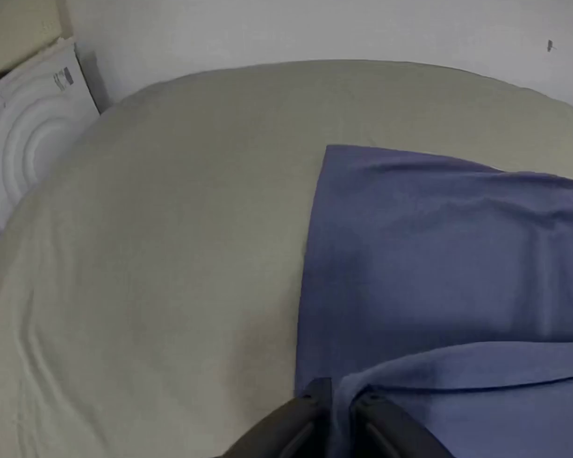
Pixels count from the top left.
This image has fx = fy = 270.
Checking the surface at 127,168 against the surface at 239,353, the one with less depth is the surface at 239,353.
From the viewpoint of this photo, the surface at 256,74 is 61.5cm away.
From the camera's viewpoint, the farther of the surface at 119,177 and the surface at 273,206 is the surface at 119,177.
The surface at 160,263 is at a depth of 21.1cm.
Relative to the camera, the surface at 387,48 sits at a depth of 65.7cm.
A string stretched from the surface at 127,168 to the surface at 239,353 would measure 34.0cm.
